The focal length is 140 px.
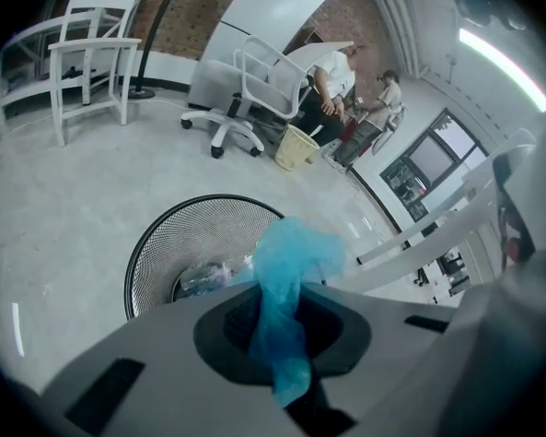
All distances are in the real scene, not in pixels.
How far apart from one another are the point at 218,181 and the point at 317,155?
1.712 metres

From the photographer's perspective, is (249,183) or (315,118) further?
(315,118)

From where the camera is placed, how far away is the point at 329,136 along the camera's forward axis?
3.668 ft

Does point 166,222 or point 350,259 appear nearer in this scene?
point 166,222

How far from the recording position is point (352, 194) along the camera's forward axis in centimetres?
162.3

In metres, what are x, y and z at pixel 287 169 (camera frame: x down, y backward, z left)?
(-0.363, -0.986, -0.109)

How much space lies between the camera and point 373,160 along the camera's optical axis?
2.437m

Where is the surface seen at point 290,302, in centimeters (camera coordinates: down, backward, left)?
(5.7, -8.6, -1.2)

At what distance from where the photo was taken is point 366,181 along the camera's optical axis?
2.625 m

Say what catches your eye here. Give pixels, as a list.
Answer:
- blue crumpled scrap (287,259)

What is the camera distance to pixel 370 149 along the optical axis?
238.5 cm

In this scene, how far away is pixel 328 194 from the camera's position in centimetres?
114.0

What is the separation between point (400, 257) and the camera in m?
0.295

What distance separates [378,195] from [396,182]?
1.642 feet

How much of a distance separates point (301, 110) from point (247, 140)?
49.1 centimetres

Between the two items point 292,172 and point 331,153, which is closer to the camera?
point 292,172

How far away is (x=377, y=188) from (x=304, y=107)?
2.584 meters

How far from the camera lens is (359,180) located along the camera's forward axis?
266.5 cm
